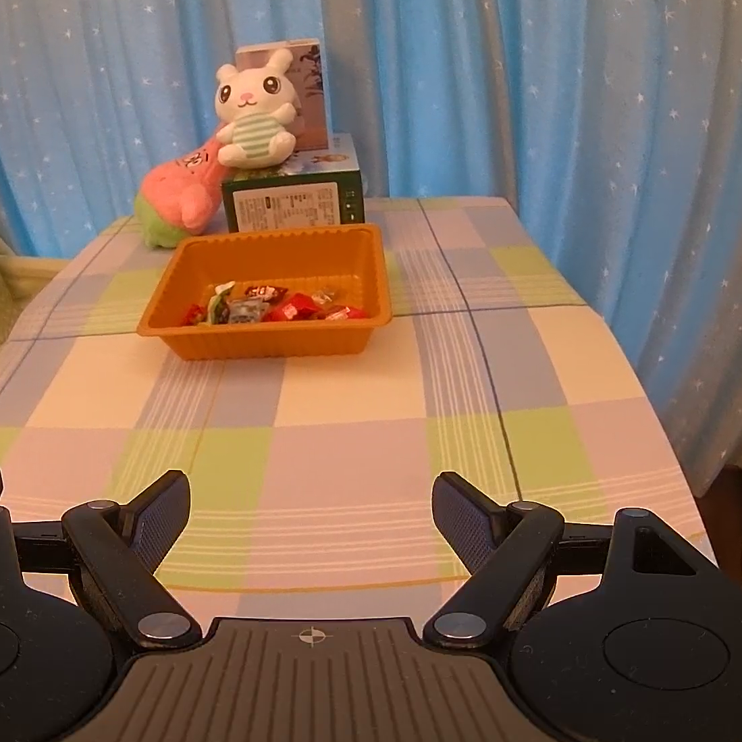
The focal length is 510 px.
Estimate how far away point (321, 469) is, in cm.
44.0
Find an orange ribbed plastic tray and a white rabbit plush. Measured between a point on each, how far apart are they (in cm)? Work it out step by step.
Orange ribbed plastic tray: pixel (306, 258), depth ≈ 67.5 cm
White rabbit plush: pixel (254, 100), depth ≈ 66.7 cm
Difference across the image ≈ 25.3 cm
Depth difference = 67.5 - 66.7 = 0.8 cm
Total distance = √(difference across the image² + depth difference²) = √(25.3² + 0.8²) = 25.3 cm
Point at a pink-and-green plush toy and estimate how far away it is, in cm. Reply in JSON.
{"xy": [179, 195], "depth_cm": 77.2}
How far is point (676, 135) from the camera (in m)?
0.72
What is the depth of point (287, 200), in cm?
71.1
